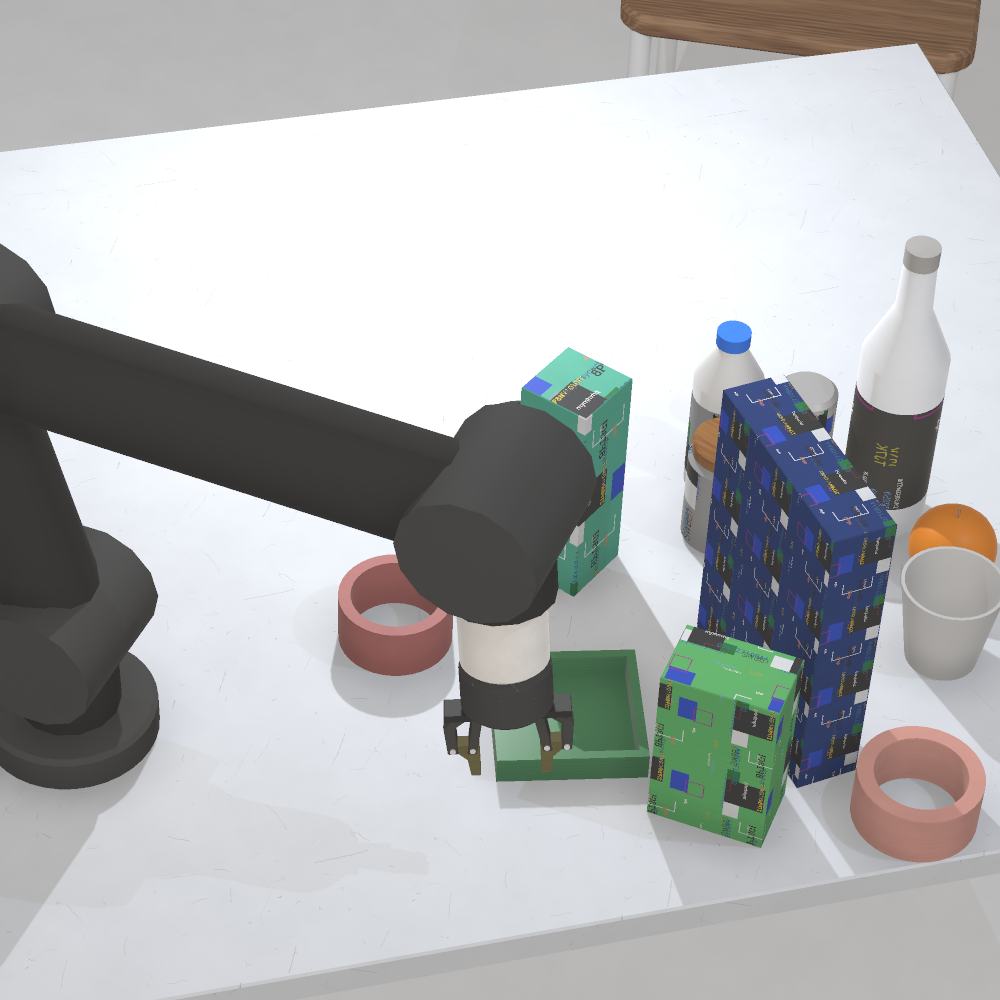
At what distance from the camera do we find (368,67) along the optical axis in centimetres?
432.7

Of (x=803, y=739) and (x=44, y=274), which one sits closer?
(x=803, y=739)

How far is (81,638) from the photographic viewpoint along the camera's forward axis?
227.1 centimetres

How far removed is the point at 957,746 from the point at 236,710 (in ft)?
1.930

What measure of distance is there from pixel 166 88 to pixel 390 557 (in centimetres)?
192.2

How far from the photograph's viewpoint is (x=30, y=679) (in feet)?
7.527

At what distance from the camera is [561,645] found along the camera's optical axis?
2500 millimetres

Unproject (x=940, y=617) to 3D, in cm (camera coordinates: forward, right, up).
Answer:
(241.9, 36.1, -9.6)

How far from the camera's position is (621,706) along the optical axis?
8.025ft

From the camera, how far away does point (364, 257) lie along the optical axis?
9.445ft

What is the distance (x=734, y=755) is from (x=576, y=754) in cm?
15.1

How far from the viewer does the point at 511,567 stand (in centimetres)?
204.4

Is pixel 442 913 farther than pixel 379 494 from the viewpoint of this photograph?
Yes

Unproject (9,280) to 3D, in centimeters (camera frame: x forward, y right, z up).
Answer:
(215.4, -35.8, 16.0)

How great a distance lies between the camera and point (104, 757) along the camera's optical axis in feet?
7.699

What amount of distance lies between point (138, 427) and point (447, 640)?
1.516ft

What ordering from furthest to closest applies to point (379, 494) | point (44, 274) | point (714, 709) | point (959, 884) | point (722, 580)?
1. point (959, 884)
2. point (44, 274)
3. point (722, 580)
4. point (714, 709)
5. point (379, 494)

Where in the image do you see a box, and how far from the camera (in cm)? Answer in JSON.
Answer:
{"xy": [797, 564], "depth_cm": 227.6}

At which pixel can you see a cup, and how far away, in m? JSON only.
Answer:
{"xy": [948, 610], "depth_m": 2.513}
